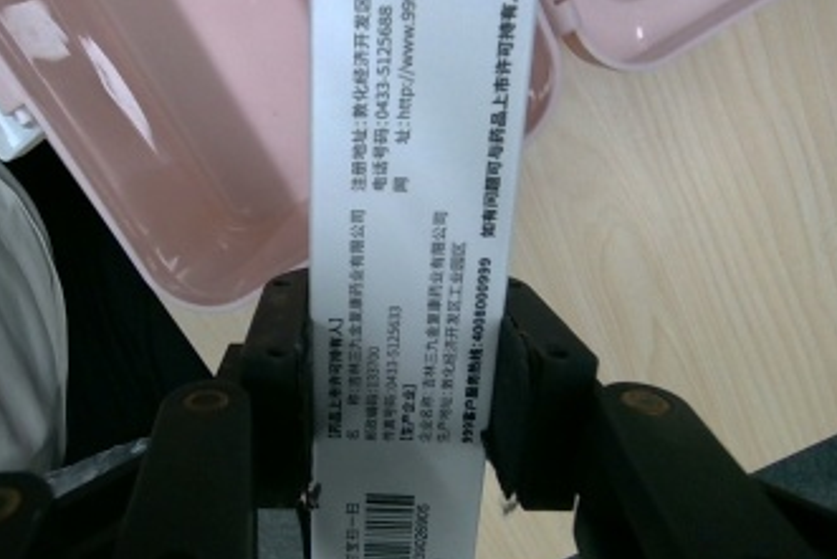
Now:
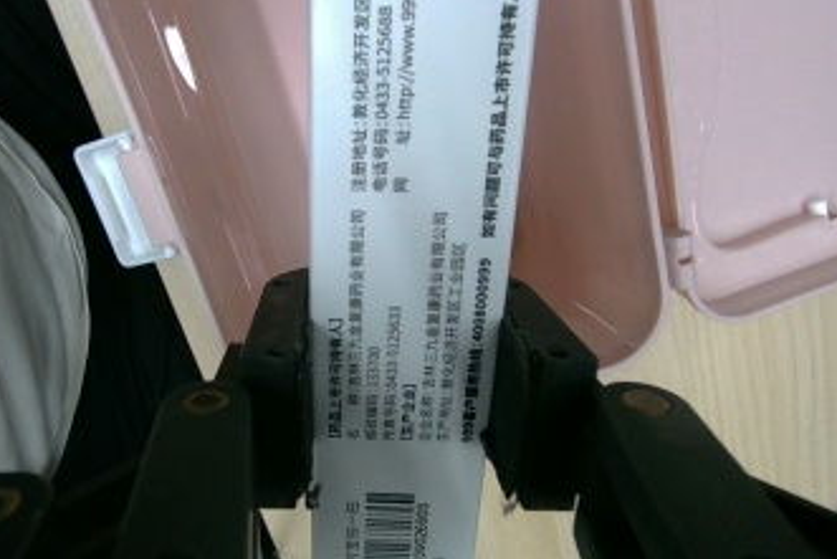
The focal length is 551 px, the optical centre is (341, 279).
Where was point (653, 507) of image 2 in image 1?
on the gripper
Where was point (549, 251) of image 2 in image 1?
hidden
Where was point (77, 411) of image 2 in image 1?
[70, 383]
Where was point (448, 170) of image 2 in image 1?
moved
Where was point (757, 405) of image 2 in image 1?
[755, 224]
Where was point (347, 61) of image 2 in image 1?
moved
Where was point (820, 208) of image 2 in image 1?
out of view
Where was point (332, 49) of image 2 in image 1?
moved
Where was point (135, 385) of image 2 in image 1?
[121, 348]
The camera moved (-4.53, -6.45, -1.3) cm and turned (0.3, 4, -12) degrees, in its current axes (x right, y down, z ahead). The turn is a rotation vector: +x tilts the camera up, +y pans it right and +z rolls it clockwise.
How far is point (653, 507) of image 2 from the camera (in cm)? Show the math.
Match in image 1: it moves with the camera, so can't triangulate
Estimated depth ≈ 5.3 cm
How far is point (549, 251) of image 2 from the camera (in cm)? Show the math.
Match in image 1: hidden, so can't triangulate
Estimated depth ≈ 26.7 cm
